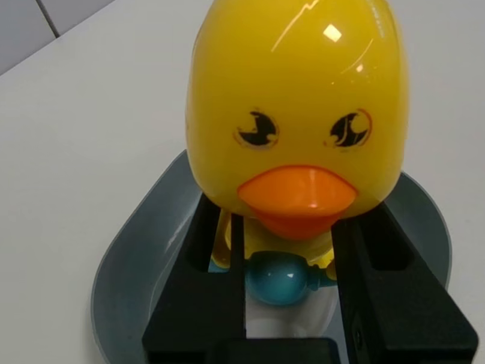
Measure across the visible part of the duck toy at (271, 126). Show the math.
Real size ~ 4.9 cm
Endpoints: (186, 126), (406, 126)
Size in pixels = 406 - 186 = 220 px
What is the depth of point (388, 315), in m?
0.074
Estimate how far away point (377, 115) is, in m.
0.078
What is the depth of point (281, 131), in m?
0.078
